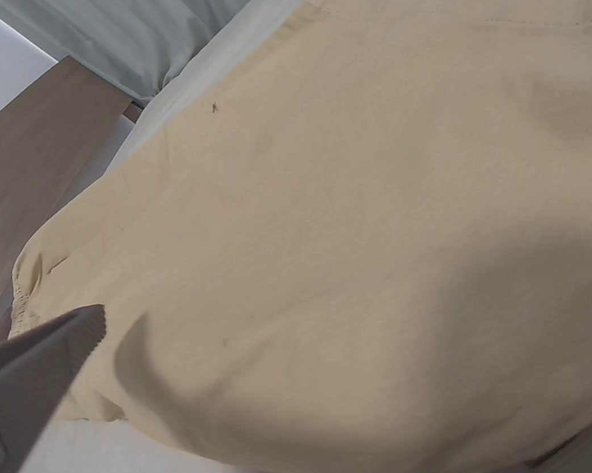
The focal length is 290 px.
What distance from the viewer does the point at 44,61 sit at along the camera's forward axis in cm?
83.1

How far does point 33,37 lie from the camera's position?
29.50 inches

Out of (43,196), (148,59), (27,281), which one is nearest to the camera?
(27,281)

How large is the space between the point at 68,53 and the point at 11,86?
307mm

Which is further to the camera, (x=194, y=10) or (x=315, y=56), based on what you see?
(x=194, y=10)

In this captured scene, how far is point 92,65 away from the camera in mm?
930

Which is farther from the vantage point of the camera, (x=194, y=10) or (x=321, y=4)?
(x=194, y=10)

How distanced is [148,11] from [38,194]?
80.3 cm

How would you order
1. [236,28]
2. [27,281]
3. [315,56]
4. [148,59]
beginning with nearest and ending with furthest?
[315,56], [27,281], [236,28], [148,59]

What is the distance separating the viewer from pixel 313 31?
0.171 m

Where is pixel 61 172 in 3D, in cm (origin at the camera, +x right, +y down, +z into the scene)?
(-82.1, -18.9, 80.7)

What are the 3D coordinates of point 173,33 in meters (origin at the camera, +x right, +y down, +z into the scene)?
(-0.456, -0.769, 0.876)

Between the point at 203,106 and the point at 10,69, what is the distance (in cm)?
130.7

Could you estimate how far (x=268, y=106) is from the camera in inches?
6.44

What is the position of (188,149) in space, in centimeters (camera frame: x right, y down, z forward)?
(-8.3, -6.6, 21.0)

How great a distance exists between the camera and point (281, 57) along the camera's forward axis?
180 mm

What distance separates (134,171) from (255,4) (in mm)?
657

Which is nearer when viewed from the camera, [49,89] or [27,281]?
[27,281]

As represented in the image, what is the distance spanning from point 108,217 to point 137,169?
0.057m

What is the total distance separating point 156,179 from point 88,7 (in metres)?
1.194

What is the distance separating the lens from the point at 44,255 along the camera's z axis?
254 millimetres

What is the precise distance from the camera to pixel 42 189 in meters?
0.746

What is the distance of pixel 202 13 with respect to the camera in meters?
0.825
